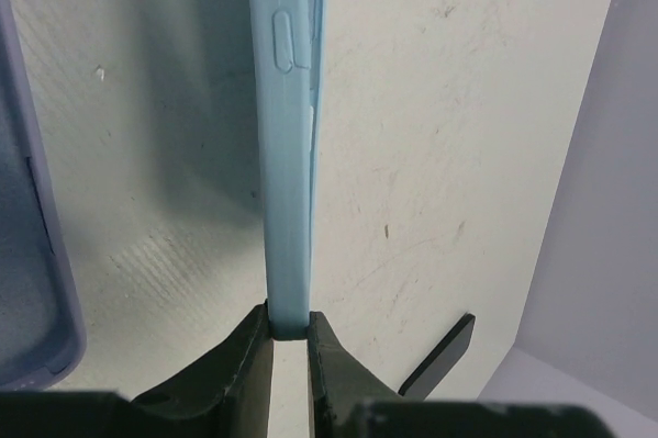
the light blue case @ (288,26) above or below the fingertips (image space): Above.
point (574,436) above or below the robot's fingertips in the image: Below.
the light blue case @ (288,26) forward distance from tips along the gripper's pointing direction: 1 inch.
